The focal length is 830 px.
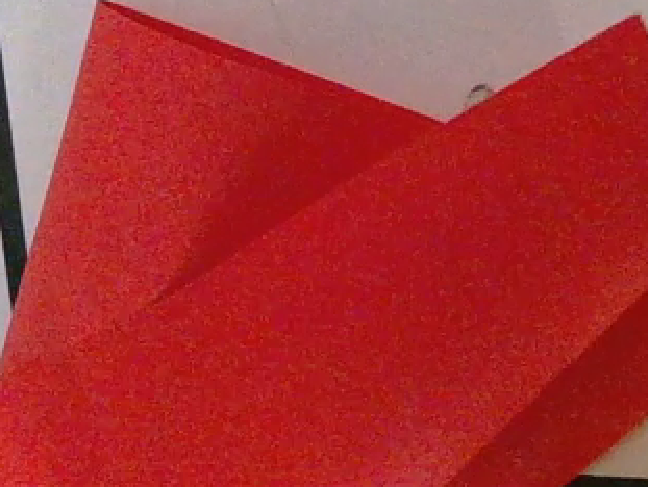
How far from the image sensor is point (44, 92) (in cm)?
10.3

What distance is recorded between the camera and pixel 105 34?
0.097 metres

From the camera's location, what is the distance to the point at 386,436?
7.6 centimetres

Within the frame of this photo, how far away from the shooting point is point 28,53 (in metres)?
0.103

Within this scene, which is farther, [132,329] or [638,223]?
[132,329]

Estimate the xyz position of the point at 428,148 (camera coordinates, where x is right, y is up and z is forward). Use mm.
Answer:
(10, 9, 77)

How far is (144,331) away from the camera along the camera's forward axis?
0.304ft

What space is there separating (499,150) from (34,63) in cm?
6.2

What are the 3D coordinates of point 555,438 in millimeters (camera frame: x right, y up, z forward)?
(23, -19, 82)

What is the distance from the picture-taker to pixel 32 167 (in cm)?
10.5

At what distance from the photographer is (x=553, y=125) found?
7.1cm

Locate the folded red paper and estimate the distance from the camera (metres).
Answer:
[346, 373], 0.078 metres

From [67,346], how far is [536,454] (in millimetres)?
56

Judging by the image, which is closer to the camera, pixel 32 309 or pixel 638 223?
pixel 638 223

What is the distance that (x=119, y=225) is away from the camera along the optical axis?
9.6cm
